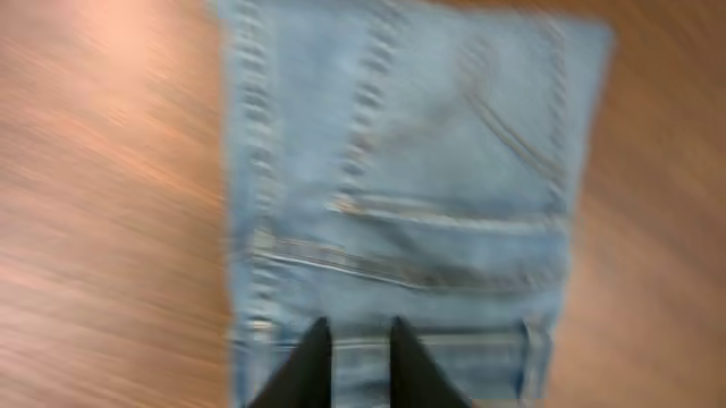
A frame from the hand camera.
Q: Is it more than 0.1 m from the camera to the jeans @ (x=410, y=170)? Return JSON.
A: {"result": true}
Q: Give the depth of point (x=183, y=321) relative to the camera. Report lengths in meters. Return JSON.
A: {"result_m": 0.236}
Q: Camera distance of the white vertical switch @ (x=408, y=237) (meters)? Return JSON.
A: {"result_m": null}
